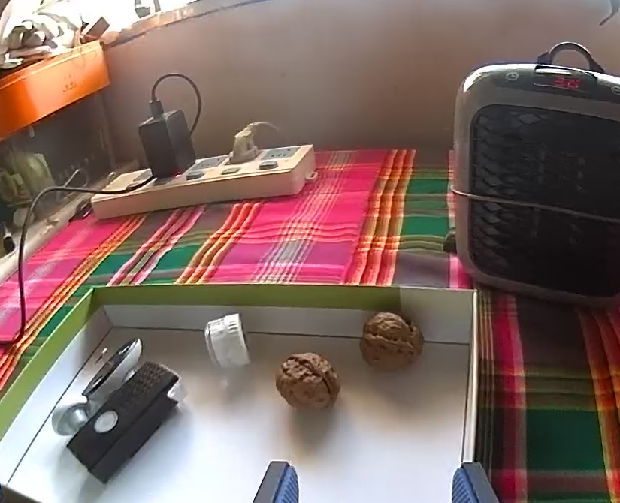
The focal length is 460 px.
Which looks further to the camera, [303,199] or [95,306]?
[303,199]

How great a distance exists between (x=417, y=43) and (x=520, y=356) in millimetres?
404

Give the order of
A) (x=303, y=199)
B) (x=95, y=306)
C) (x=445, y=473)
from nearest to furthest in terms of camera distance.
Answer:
(x=445, y=473) → (x=95, y=306) → (x=303, y=199)

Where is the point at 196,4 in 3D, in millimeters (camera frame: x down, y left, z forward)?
(-346, 161, 558)

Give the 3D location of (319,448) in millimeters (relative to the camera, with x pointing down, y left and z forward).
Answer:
(84, -3, 186)

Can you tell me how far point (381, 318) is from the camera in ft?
0.69

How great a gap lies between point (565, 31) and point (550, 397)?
0.42 meters

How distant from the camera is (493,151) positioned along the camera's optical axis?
0.714ft

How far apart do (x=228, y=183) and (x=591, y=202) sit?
32.6 centimetres

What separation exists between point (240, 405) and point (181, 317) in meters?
0.08

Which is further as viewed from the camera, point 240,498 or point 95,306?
point 95,306

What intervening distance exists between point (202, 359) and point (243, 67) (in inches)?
17.47

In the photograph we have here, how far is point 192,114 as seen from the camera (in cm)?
62.5

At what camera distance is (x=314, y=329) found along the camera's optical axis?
0.802 feet

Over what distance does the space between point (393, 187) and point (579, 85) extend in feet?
0.77

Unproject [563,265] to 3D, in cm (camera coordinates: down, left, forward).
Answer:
(0.2, -13.2, 21.8)

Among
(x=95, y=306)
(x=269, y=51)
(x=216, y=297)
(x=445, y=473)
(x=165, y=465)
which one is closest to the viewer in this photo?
(x=445, y=473)

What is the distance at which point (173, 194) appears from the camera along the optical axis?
0.46m

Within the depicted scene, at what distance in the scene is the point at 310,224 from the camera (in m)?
0.37

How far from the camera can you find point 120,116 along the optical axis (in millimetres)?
662

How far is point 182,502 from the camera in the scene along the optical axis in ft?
0.57

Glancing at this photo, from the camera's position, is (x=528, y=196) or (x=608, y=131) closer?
(x=608, y=131)

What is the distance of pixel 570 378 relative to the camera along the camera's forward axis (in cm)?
19.3
